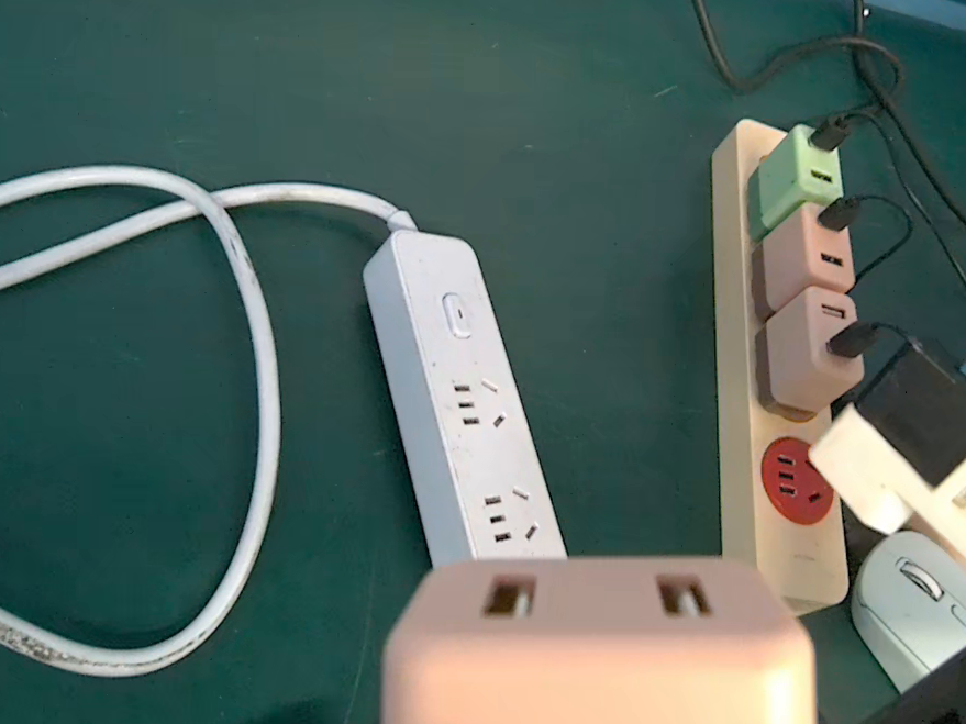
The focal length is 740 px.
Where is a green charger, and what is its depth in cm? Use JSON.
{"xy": [799, 177], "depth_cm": 33.8}
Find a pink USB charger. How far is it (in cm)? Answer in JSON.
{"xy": [596, 706], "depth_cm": 6.7}
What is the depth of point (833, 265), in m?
0.322
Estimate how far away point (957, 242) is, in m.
0.481
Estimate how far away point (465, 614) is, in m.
0.072
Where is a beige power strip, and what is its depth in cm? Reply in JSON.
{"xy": [737, 364], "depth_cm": 35.0}
